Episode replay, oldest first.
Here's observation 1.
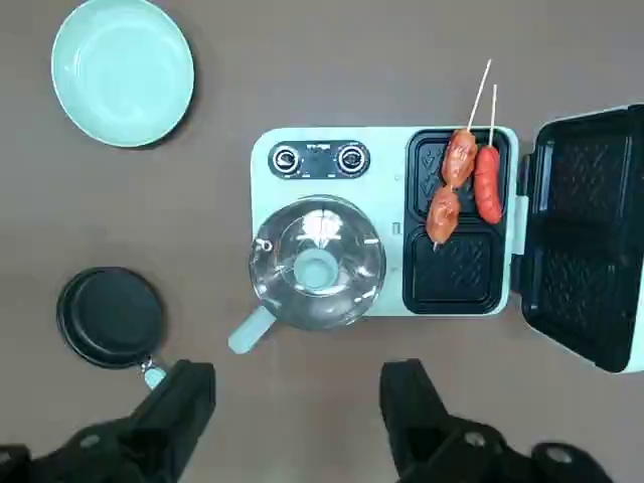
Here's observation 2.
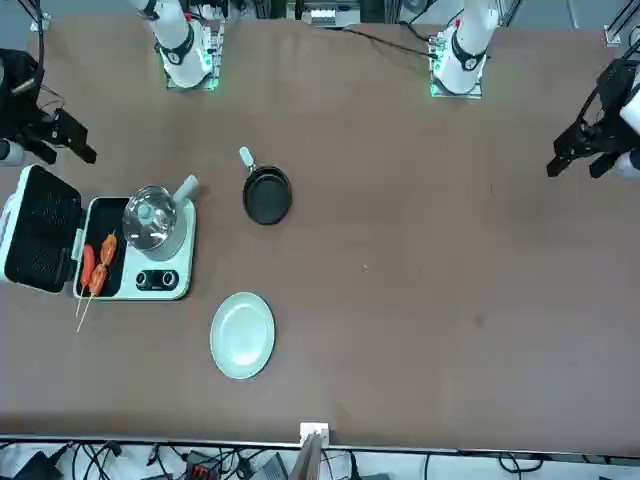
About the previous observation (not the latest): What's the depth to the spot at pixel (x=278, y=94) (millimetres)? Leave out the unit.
554
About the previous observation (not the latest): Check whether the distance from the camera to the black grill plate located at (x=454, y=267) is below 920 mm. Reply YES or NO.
YES
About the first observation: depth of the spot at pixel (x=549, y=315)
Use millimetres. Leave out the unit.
477
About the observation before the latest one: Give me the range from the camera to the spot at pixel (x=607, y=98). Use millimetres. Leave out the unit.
542
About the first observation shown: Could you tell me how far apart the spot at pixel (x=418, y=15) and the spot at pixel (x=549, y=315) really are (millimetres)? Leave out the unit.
433
